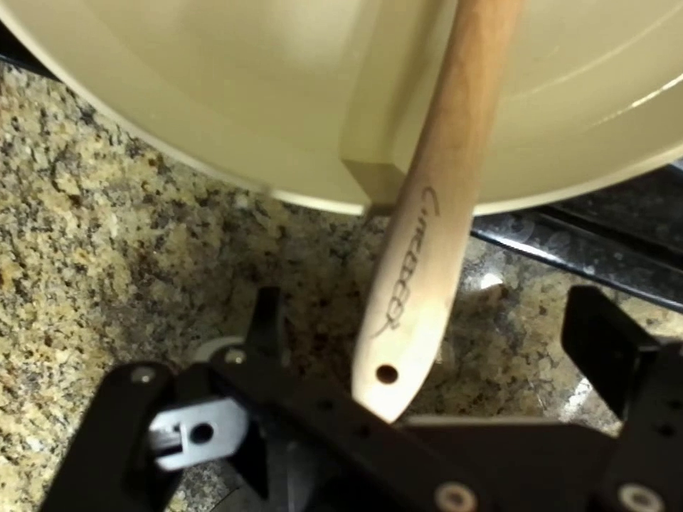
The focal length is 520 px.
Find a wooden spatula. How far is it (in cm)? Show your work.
Position in the image: (420, 264)
Endpoints: (399, 195), (471, 215)
Span in the image = sqrt((471 - 399)**2 + (215 - 195)**2) = 75 px
Physical span ~ 1.9 cm
Distance = focal length * physical span / span in the image = 520 * 1.9 / 75 = 13.2 cm
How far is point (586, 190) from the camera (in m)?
0.14
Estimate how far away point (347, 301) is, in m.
0.29
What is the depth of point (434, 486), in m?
0.07
